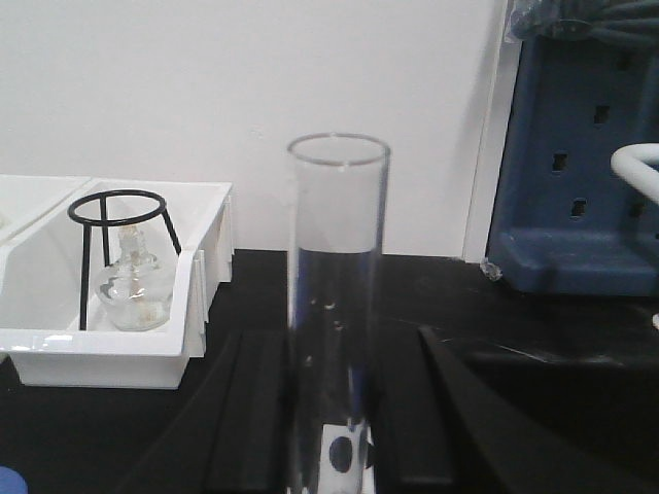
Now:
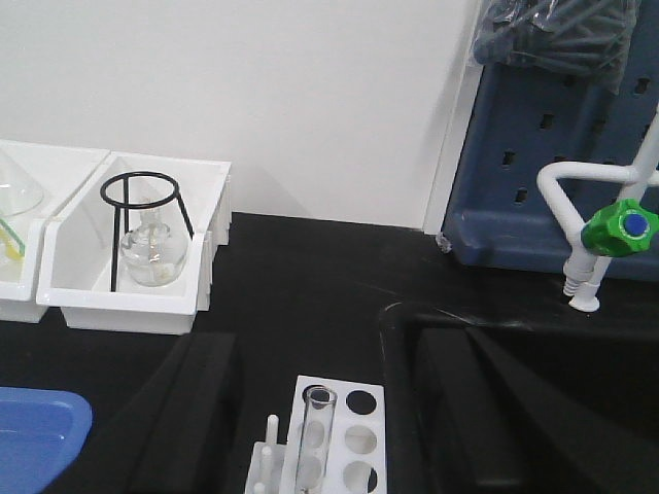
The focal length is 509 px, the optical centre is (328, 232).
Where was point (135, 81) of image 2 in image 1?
[121, 101]
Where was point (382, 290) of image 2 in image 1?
[423, 326]
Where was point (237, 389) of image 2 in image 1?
on the gripper
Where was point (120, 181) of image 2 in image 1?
[96, 202]
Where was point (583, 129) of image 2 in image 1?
[646, 120]
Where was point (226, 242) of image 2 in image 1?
[228, 279]
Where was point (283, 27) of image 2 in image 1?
[286, 26]
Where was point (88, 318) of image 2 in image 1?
[46, 370]
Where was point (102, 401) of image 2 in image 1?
[53, 481]
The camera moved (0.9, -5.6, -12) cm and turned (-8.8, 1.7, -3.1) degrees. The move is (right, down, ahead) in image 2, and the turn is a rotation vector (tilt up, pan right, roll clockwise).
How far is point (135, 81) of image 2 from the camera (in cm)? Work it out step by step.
Same point in image 1: (121, 101)
Lens distortion: small
With the camera's turn undone = (121, 101) rotated by (8.8, -1.7, 3.1) degrees = (101, -1)
Parallax in y = -1 - 81 = -82 px
Pixels from centre = -1 - 232 = -233 px
Depth = (focal length * move down - pixels from centre * move ahead) / parallax = (509 * (-5.6) - (-233) * (-12)) / (-82) = (-2850.4 - 2796) / (-82) = -5646.4 / (-82) = 68.9 cm
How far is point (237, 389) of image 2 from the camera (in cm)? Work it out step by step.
Same point in image 1: it moves with the camera, so can't triangulate
Depth: about 10.7 cm
